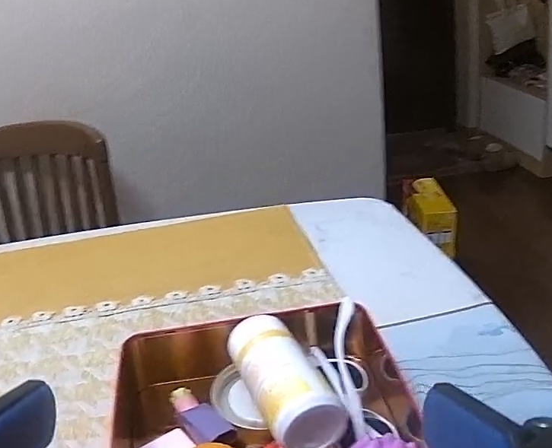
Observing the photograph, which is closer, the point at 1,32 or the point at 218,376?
the point at 218,376

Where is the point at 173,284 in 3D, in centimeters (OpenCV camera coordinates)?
(-10.5, 6.2, 58.0)

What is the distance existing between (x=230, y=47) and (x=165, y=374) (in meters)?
1.037

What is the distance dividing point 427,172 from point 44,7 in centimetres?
197.5

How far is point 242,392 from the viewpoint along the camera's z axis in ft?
1.265

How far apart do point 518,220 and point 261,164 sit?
1338 millimetres

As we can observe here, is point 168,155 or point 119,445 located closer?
point 119,445

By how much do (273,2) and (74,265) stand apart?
0.900 meters

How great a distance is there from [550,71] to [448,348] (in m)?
2.351

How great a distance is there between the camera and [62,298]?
568 mm

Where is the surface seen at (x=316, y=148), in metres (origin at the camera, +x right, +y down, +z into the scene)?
(0.105, -0.194, 1.458)

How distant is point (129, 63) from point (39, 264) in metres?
0.761

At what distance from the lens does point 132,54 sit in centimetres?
126.1

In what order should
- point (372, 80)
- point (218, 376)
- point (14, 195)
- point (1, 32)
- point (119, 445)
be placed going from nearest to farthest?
1. point (119, 445)
2. point (218, 376)
3. point (1, 32)
4. point (14, 195)
5. point (372, 80)

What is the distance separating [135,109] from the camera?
1.315 m

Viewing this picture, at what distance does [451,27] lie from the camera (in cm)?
298.6

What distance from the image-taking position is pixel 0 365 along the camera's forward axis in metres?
0.469

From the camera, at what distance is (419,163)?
274.4cm

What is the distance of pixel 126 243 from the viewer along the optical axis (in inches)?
26.24

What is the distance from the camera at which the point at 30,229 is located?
1321mm

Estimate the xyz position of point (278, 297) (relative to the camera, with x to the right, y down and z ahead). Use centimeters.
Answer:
(0.2, 7.0, 54.2)

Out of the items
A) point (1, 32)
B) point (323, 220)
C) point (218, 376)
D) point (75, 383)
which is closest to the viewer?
point (218, 376)
